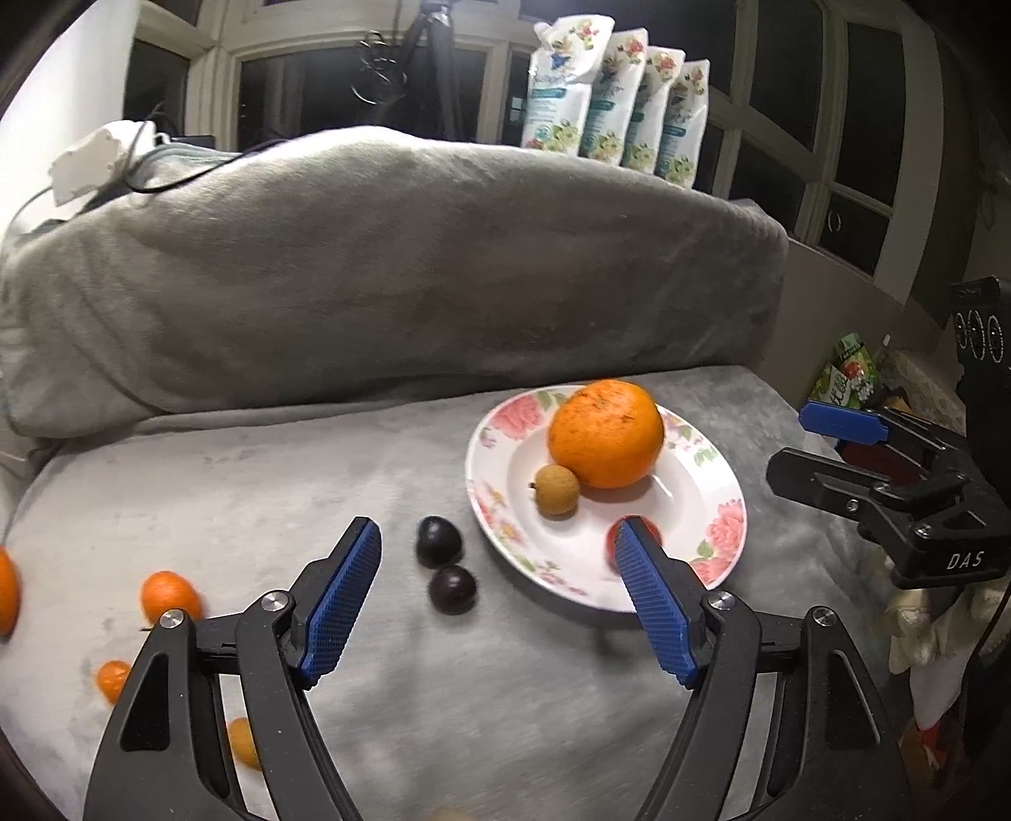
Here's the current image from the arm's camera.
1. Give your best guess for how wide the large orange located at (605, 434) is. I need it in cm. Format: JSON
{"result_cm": 6.6}
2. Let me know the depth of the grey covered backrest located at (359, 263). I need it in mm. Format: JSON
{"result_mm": 222}
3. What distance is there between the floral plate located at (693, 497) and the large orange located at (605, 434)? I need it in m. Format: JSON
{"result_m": 0.086}
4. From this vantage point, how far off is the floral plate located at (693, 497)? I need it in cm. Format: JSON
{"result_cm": 23.5}
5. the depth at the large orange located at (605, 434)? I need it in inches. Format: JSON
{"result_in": 8.4}
